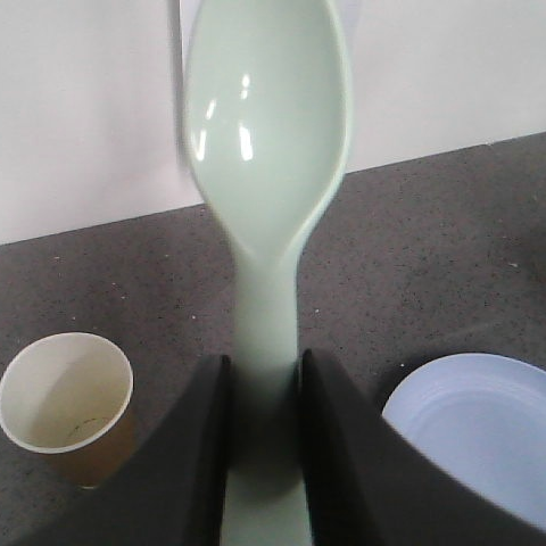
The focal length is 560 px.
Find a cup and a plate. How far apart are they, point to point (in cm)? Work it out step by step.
Cup: at (64, 391), depth ~ 43.5 cm
Plate: at (494, 420), depth ~ 49.8 cm
Gap across the image ~ 35.6 cm
Depth gap = 49.8 - 43.5 = 6.3 cm
Distance = sqrt(gap across the image**2 + depth gap**2) = sqrt(35.6**2 + 6.3**2) = 36.2 cm
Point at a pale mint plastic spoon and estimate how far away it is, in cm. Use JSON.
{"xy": [269, 82], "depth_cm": 12.8}
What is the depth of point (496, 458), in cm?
48.2
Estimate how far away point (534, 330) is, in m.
0.575
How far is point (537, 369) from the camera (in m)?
0.517
